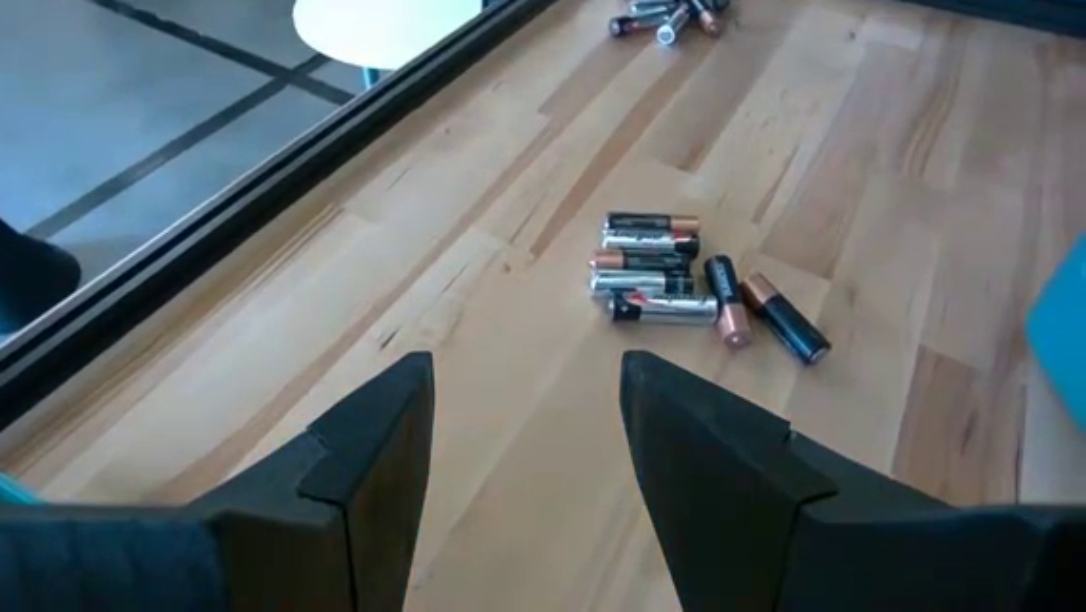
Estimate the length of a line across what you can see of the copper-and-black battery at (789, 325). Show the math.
Real span ≈ 4.9 cm
Opposite edges: (744, 280), (821, 357)
Span in pixels = √((821 - 744)² + (357 - 280)²) = 109 px
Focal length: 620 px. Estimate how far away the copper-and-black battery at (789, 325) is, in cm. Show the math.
Distance = focal length · real span / span in pixels = 620 · 4.9 / 109 = 27.9 cm
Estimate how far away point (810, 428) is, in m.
0.260
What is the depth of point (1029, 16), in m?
0.491
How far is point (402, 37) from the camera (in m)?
0.905
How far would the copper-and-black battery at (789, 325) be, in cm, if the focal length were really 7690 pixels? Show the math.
Distance = focal length · real span / span in pixels = 7690 · 4.9 / 109 = 345.7 cm
